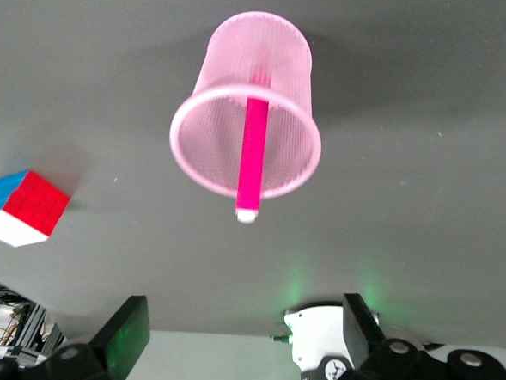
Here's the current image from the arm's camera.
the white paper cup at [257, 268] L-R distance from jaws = White paper cup not found.
